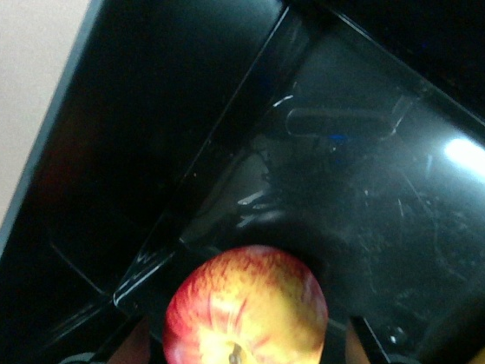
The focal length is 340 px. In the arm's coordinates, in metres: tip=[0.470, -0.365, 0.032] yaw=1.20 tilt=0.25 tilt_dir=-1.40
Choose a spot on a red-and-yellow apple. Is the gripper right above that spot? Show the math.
Red-and-yellow apple: pixel (245, 321)
Going straight down, the gripper lands at: (248, 339)
Offset right in the picture ≈ 0.008 m
Offset up in the picture ≈ 0.028 m
Picture right, in the arm's axes = (cos(yaw), sin(yaw)) = (cos(1.20), sin(1.20)) = (0.362, 0.932)
Picture up, in the arm's axes = (-sin(yaw), cos(yaw)) = (-0.932, 0.362)
Move = offset right × picture right + offset up × picture up = 0.008 × (0.362, 0.932) + 0.028 × (-0.932, 0.362) = (-0.023, 0.018) m
Goal = tip + move = (0.470, -0.365) + (-0.023, 0.018) = (0.447, -0.347) m
Distance to move = √((-0.023)² + 0.018²) = 0.029 m
Lined up (within 0.02 m)? 0.029 ≥ 0.02, so no
